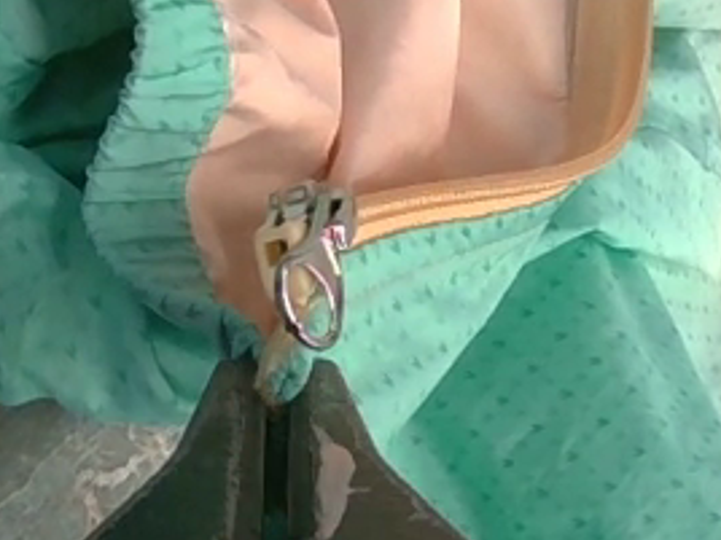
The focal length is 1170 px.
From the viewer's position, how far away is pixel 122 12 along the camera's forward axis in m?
0.176

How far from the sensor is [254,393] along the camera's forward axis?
0.428 feet

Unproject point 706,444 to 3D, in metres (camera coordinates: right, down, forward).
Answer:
(0.073, 0.037, 0.254)

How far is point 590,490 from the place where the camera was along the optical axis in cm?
24.3

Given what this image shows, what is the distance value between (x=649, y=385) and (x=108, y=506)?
0.392 ft

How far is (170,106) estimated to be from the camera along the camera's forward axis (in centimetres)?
15.2

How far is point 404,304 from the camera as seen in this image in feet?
0.590

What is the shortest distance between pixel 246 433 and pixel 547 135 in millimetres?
139

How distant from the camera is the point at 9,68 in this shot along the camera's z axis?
16.9 centimetres

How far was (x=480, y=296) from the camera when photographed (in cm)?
20.1

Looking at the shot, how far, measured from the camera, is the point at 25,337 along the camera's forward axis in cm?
16.2

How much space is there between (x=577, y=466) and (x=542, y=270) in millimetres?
47

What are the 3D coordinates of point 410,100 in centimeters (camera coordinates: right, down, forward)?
(0.8, -3.0, 20.5)

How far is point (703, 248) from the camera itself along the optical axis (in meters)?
0.322

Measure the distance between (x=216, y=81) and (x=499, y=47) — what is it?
0.346 ft

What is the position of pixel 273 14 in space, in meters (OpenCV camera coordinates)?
(-0.014, -0.040, 0.179)
